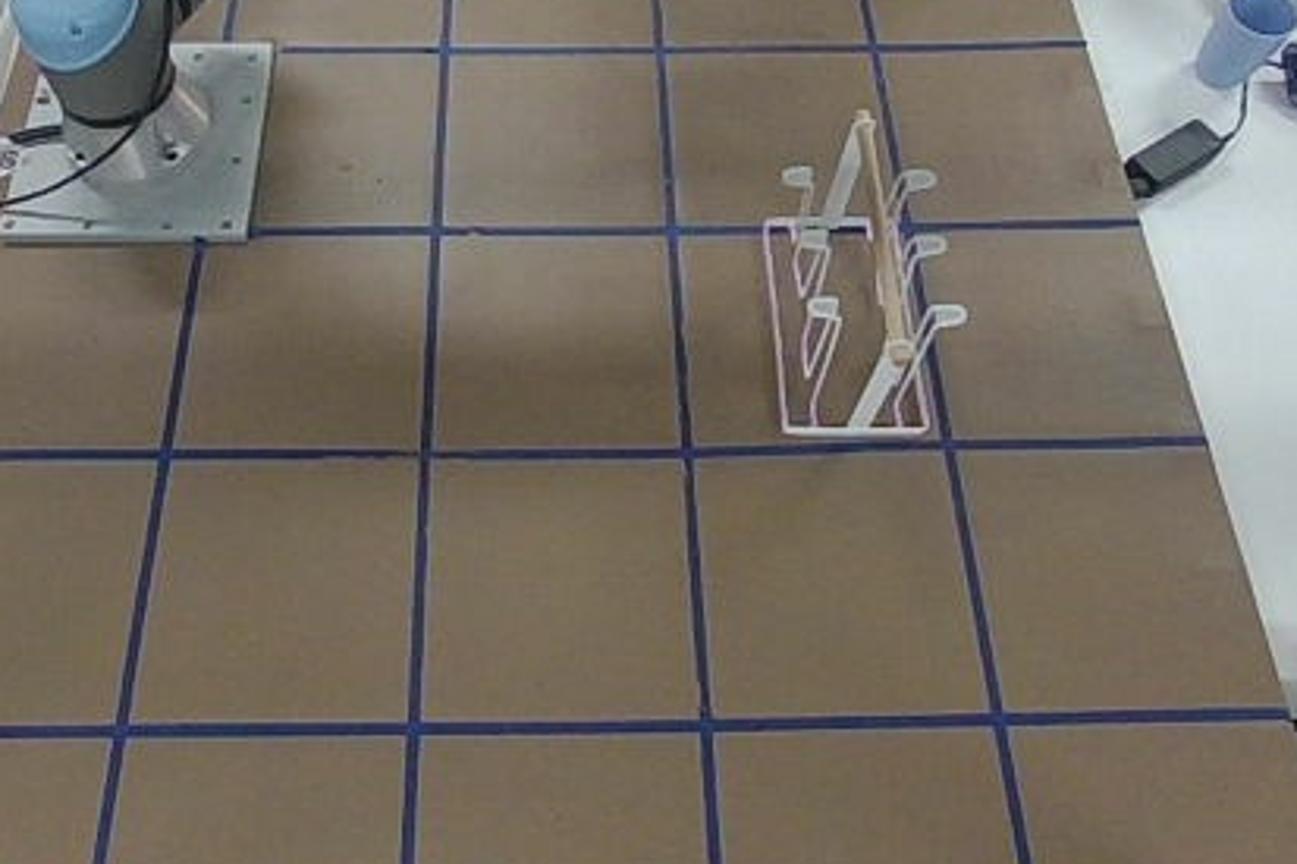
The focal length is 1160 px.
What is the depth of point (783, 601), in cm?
99.5
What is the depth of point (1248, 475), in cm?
112.5
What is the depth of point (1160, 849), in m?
0.895
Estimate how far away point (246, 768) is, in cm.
93.2
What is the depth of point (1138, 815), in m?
0.907
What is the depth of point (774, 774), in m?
0.929
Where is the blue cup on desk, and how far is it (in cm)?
(1257, 20), 130.9 cm
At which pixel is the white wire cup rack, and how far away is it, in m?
(849, 337), 1.116 m
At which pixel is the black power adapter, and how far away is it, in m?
(1157, 164), 1.282 m
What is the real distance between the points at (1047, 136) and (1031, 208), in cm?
9.8
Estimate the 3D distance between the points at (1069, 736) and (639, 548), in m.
0.375
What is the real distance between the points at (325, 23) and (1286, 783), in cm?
115.8
